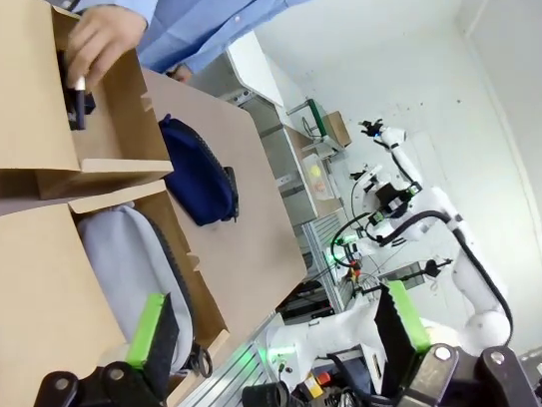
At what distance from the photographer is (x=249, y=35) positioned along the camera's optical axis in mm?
1716

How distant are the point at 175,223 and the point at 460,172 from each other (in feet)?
10.41

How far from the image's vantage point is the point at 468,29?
9.466 feet

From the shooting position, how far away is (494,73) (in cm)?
281.0

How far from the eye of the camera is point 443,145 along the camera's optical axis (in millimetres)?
3067

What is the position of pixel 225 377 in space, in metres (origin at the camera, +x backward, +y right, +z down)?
(-0.802, -0.109, 0.421)

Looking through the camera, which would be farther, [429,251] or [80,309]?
[429,251]

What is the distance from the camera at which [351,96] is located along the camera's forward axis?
328.9 centimetres

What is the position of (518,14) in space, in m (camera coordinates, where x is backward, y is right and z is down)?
(-2.112, 1.981, -1.493)

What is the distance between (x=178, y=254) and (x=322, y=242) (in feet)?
5.38

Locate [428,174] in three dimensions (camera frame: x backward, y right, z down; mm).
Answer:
(-3109, 1448, -269)

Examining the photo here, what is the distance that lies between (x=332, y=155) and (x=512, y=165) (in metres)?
1.78

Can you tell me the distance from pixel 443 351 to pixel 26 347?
0.856ft

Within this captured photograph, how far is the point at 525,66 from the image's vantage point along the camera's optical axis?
2330mm

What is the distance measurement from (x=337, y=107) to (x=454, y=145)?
3.825 feet

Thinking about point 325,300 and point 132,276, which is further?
point 325,300

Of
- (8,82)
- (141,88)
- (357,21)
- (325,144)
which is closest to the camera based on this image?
(8,82)

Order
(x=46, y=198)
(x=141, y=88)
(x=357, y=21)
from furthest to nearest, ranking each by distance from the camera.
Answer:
(x=357, y=21) → (x=141, y=88) → (x=46, y=198)

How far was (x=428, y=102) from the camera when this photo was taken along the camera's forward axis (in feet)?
10.16

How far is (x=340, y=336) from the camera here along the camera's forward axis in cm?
95.7

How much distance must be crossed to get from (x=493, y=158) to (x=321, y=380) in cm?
283.3

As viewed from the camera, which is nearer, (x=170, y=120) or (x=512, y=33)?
(x=170, y=120)

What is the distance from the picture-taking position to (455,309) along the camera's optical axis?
2.85 meters
